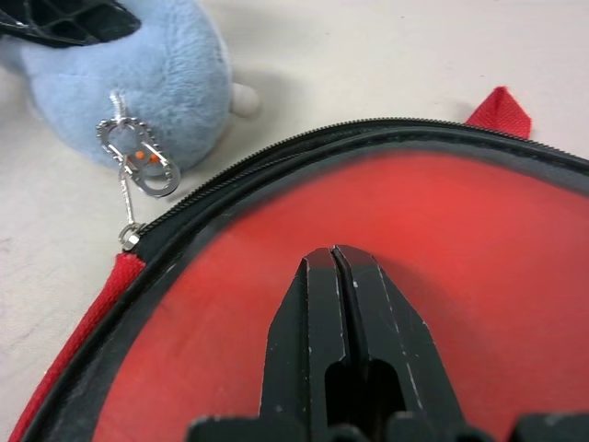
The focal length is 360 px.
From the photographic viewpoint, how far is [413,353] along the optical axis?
0.203ft

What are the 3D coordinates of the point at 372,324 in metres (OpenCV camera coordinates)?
(0.015, 0.019, 0.066)

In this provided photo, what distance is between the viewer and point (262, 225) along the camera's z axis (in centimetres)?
11.3

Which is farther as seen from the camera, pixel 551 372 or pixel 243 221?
pixel 243 221

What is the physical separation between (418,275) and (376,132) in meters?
0.055

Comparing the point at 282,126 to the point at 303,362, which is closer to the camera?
the point at 303,362

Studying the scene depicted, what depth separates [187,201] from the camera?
0.372 ft

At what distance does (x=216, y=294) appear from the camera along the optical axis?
0.340ft

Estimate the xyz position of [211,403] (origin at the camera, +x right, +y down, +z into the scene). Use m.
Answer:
(-0.020, 0.045, 0.089)

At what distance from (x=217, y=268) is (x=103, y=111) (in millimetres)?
66

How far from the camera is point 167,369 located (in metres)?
0.094

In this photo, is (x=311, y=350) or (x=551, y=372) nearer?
(x=311, y=350)

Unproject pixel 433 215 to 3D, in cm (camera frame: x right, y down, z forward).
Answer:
(4.4, -0.2, 11.2)

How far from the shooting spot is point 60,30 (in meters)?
0.124

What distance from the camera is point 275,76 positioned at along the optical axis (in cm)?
18.8

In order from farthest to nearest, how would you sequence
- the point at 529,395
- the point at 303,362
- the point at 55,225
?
1. the point at 55,225
2. the point at 529,395
3. the point at 303,362

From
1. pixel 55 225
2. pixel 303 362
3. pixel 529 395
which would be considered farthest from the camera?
pixel 55 225

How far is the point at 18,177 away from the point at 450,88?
0.208 metres

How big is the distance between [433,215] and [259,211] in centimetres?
5.4

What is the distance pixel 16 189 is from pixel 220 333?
13.8 cm

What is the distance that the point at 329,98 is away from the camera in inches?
6.87

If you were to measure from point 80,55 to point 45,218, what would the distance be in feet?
0.238

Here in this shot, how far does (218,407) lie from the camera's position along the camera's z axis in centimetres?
8.9
